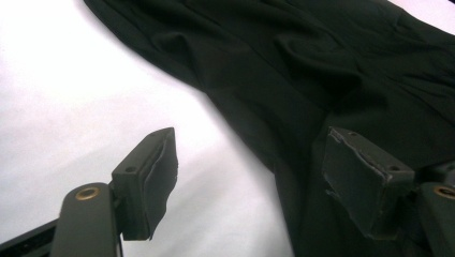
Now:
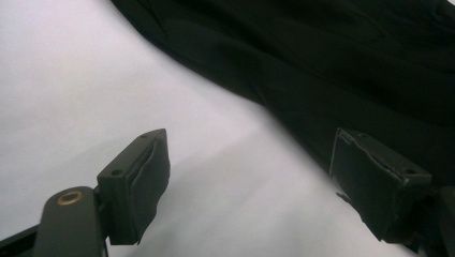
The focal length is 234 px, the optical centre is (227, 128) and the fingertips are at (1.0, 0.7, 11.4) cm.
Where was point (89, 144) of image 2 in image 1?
[83, 149]
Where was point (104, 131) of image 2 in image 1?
[96, 138]
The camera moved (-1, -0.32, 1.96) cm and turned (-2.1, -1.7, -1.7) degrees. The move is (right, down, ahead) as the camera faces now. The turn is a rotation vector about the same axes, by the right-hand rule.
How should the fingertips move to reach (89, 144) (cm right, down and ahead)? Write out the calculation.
In image 1: (83, 149)
Lens distortion: small
Without the rotation = (83, 149) rotated by (2.1, 1.7, 1.7) degrees = (92, 136)
Shift in y = 136 - 144 = -8 px, too small to triangulate
Estimated depth ≈ 11.9 cm
Right of the camera = (x - centre x) × depth / focal length = (89 - 227) × 11.9 / 234 = -7.0 cm
Down from the camera = (y - centre y) × depth / focal length = (144 - 128) × 11.9 / 234 = 0.8 cm
Offset = (right, down, depth) - fingertips = (-7.0, 0.8, 11.9) - (1.0, 0.7, 11.4) = (-8.0, 0.1, 0.5) cm
Between the fingers? no
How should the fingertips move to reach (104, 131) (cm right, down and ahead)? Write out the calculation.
In image 1: (96, 138)
Lens distortion: small
Without the rotation = (96, 138) rotated by (2.1, 1.7, 1.7) degrees = (105, 126)
Shift in y = 126 - 131 = -5 px, too small to triangulate
Estimated depth ≈ 12.4 cm
Right of the camera = (x - centre x) × depth / focal length = (104 - 227) × 12.4 / 234 = -6.5 cm
Down from the camera = (y - centre y) × depth / focal length = (131 - 128) × 12.4 / 234 = 0.2 cm
Offset = (right, down, depth) - fingertips = (-6.5, 0.2, 12.4) - (1.0, 0.7, 11.4) = (-7.5, -0.5, 1.0) cm
Between the fingers? no
